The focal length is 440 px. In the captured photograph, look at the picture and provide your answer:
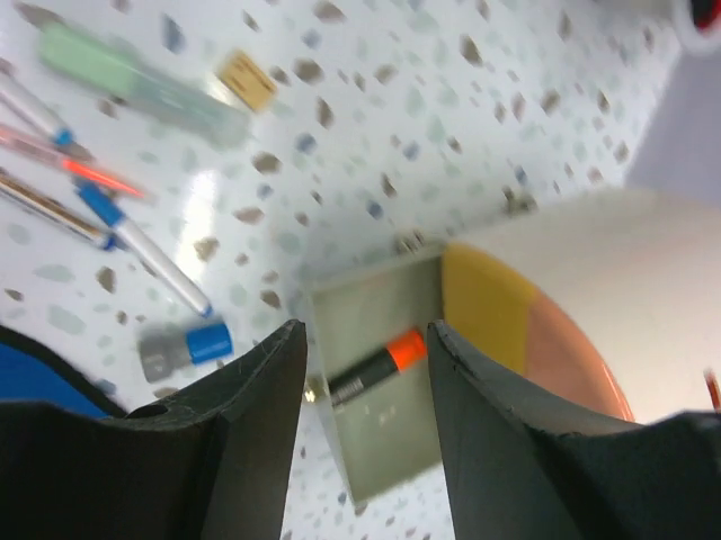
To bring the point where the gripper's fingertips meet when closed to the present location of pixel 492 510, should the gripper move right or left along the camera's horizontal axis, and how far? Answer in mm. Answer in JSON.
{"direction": "right", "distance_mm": 22}

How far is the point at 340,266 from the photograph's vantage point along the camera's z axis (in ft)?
1.253

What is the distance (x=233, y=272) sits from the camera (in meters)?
0.344

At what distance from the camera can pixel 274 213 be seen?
34.0cm

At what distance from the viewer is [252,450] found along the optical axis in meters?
0.085

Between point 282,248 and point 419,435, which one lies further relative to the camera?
point 419,435

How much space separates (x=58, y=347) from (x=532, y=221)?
35.4cm

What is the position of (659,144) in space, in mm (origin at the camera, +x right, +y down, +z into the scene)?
(324, -148, 489)

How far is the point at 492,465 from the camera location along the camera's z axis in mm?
74

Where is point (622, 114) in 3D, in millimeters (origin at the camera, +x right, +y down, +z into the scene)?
(261, -168, 453)

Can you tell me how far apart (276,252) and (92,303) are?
134mm

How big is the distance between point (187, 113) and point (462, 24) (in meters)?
0.220

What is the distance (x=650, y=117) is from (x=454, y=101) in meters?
0.257

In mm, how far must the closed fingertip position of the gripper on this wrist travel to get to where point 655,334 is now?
162

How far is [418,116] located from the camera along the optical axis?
359 mm

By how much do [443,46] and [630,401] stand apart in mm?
285

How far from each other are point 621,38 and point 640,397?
0.370m

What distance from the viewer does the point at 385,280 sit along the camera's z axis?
1.325 ft

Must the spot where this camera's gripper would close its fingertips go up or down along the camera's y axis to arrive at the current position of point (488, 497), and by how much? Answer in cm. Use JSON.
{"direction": "down", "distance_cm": 2.1}

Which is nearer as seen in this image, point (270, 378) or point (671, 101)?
point (270, 378)

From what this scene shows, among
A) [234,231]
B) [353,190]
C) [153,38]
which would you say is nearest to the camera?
[153,38]

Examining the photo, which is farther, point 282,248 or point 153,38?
point 282,248

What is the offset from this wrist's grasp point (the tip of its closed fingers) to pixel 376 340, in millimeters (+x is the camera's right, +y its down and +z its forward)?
(8, 41, 264)

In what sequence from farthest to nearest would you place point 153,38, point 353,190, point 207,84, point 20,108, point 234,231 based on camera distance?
point 353,190
point 234,231
point 207,84
point 153,38
point 20,108

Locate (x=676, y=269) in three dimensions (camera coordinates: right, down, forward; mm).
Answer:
(174, -4, 249)

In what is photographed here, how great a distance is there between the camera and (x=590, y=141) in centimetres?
45.0

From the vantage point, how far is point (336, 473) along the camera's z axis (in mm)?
479
